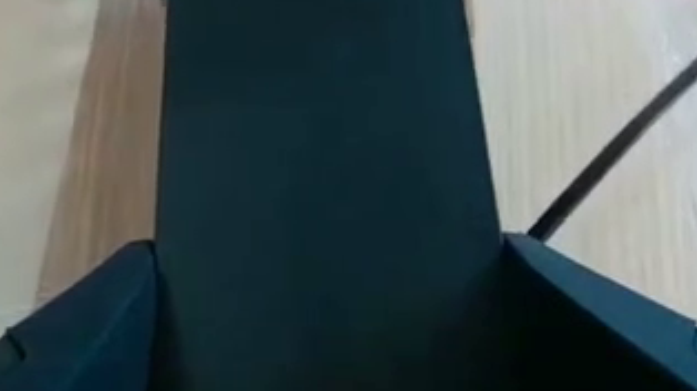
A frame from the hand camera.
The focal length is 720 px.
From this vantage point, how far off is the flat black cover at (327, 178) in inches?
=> 3.9
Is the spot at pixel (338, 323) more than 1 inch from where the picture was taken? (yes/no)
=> Yes
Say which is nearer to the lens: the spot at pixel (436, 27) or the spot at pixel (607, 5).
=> spot at pixel (436, 27)
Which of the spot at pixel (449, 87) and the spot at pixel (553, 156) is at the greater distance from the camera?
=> spot at pixel (553, 156)
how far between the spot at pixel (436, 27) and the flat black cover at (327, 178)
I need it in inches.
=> 1.2
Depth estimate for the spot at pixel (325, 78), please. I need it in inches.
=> 4.2
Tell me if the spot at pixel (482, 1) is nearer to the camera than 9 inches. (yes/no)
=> Yes
